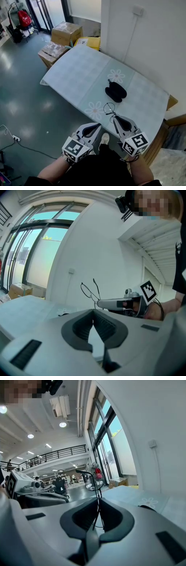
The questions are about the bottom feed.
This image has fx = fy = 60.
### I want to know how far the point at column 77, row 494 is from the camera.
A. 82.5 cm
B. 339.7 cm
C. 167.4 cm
B. 339.7 cm

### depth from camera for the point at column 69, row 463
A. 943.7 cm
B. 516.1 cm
B. 516.1 cm

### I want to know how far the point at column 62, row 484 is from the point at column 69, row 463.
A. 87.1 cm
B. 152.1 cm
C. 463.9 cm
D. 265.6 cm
D. 265.6 cm

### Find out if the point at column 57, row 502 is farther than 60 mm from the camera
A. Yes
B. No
A. Yes

